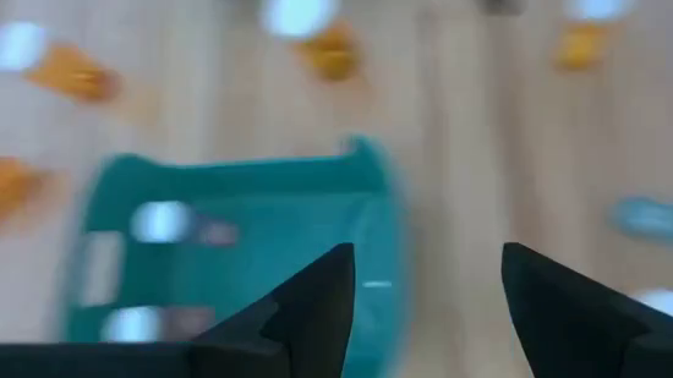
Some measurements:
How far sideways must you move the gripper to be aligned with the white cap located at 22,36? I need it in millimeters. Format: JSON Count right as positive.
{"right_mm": -302}

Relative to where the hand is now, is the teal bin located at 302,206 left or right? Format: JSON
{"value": "left"}

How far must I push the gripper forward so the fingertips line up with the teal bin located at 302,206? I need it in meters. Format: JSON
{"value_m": 0.176}

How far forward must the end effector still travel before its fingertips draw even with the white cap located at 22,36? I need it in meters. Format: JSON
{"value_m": 0.233}

